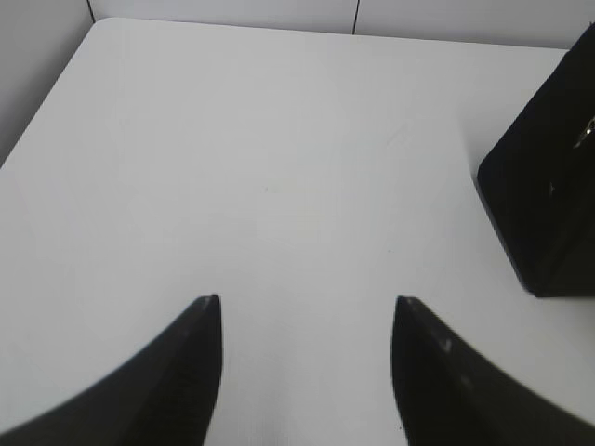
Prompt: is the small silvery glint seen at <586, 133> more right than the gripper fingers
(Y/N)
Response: Y

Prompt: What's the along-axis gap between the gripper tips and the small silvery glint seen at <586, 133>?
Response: 21.9 centimeters

